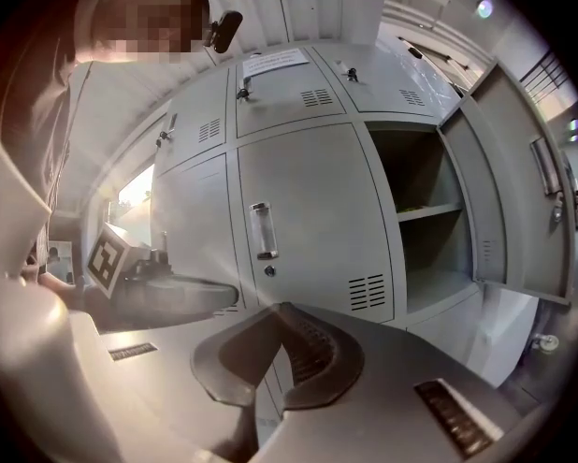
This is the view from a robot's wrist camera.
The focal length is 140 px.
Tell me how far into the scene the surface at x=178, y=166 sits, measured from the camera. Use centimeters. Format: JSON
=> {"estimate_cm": 32.8}
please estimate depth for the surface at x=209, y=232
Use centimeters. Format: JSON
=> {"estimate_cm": 29.3}
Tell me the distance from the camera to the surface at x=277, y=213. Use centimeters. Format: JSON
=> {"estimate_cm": 27.1}
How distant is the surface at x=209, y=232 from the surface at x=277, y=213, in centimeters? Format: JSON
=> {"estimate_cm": 16.3}
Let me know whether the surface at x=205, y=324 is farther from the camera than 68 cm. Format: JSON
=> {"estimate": false}
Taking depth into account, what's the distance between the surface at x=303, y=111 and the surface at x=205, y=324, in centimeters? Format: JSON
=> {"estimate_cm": 56.6}
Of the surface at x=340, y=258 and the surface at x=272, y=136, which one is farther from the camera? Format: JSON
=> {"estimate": "surface at x=272, y=136"}
